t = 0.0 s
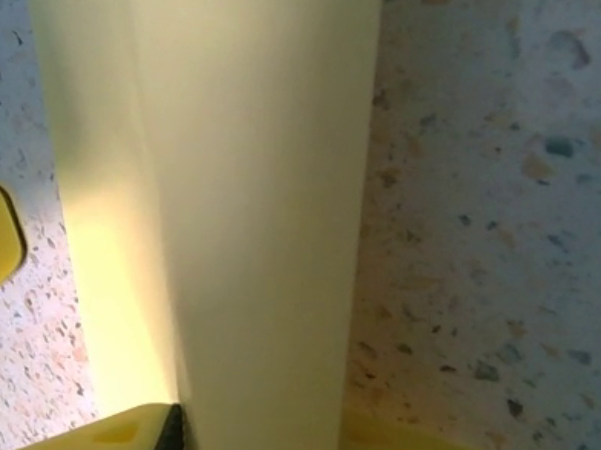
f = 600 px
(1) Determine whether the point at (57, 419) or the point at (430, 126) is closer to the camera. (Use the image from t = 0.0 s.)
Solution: point at (430, 126)
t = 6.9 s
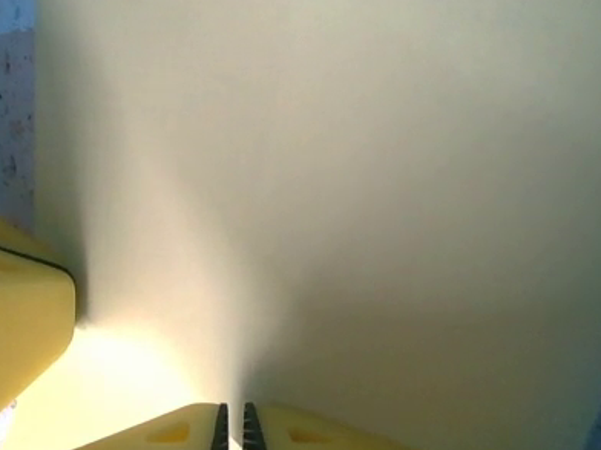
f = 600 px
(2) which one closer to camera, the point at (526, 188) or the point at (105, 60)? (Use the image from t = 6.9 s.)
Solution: point at (526, 188)
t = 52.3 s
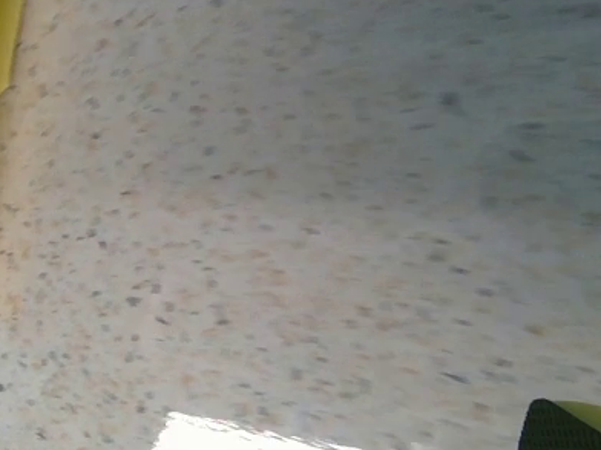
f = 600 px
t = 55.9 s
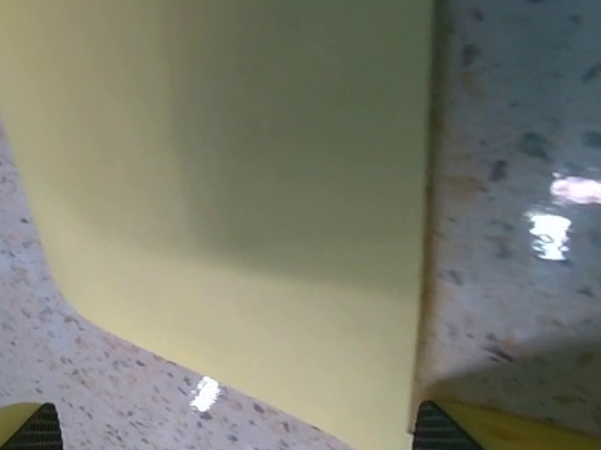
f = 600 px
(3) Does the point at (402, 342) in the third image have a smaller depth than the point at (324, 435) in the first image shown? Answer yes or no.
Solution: No
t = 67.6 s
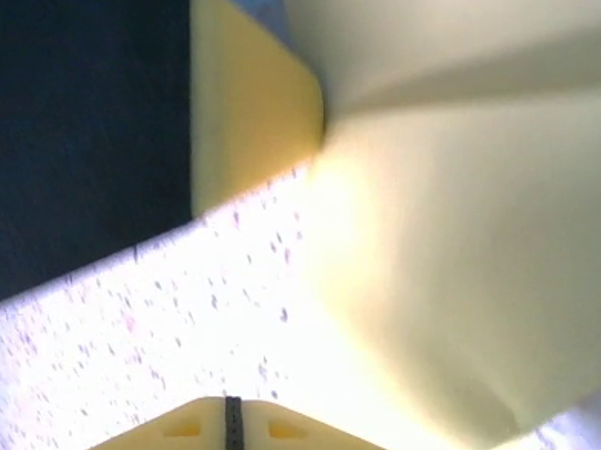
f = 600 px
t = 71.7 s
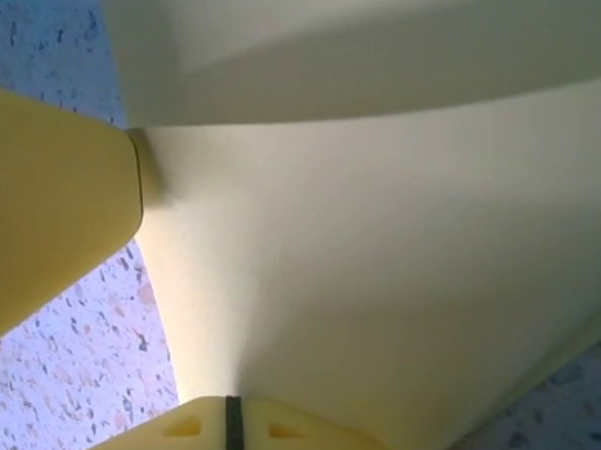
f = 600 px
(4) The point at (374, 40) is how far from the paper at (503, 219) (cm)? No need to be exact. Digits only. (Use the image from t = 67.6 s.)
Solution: 4
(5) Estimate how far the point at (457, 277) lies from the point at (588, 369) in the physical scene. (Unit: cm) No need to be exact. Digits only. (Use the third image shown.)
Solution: 3
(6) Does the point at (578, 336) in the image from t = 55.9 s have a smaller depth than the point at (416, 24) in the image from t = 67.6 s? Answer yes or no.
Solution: Yes
